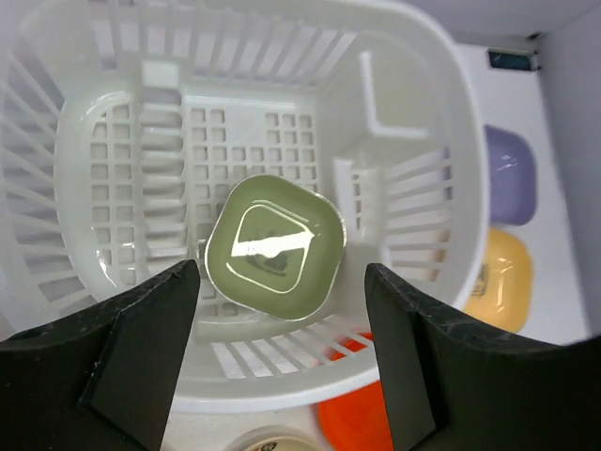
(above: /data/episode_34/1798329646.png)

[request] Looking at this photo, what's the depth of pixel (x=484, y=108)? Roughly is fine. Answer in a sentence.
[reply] The camera is 589 mm from pixel (x=484, y=108).
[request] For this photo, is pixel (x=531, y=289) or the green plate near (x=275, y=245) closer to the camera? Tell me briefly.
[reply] Should be the green plate near (x=275, y=245).
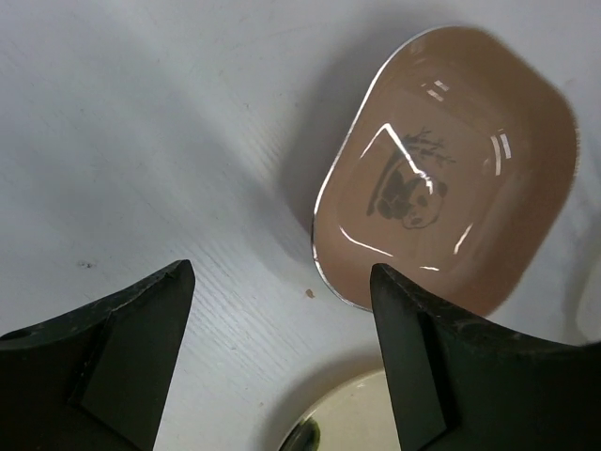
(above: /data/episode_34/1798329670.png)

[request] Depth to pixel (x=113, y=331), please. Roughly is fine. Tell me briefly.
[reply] About 87 mm from the camera.
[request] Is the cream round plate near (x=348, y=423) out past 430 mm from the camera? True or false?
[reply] False
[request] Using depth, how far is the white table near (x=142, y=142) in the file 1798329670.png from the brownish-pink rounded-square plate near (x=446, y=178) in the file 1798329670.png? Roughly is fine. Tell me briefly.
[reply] Roughly 172 mm in a straight line.
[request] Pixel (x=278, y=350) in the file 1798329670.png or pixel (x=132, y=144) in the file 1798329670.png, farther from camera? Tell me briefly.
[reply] pixel (x=278, y=350) in the file 1798329670.png
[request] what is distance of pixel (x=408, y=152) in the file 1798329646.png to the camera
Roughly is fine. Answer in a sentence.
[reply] It's 424 mm away.
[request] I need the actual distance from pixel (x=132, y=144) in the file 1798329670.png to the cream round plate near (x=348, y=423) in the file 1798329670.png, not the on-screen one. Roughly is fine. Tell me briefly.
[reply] Close to 224 mm.
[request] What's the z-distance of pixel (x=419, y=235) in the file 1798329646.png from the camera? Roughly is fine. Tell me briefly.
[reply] About 405 mm.
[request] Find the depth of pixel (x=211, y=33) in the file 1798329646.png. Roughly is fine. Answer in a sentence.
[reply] It's about 333 mm away.
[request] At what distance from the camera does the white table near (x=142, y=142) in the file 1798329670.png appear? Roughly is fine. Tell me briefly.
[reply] 170 mm from the camera.
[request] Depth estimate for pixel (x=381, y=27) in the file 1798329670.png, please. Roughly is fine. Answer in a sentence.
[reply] The depth is 186 mm.
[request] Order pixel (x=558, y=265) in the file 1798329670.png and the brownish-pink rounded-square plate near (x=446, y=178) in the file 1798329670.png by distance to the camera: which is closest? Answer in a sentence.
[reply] It looks like the brownish-pink rounded-square plate near (x=446, y=178) in the file 1798329670.png is nearer.
